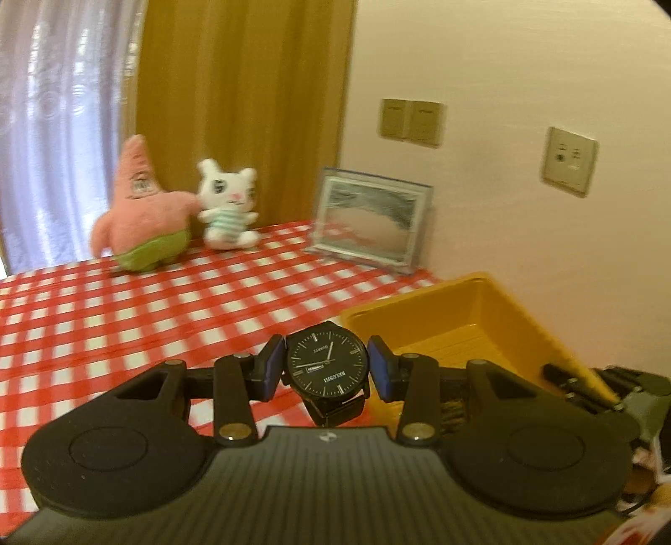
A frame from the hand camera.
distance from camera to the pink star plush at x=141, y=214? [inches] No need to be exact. Close to 18 in.
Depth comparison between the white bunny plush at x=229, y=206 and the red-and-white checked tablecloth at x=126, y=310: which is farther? The more distant is the white bunny plush.
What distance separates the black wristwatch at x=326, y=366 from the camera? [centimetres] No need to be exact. Its depth is about 12 cm.
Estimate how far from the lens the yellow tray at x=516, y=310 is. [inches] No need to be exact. Approximately 13 in.
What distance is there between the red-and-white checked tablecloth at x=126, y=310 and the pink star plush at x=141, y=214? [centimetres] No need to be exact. Just about 16 cm.
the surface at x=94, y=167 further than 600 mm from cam yes
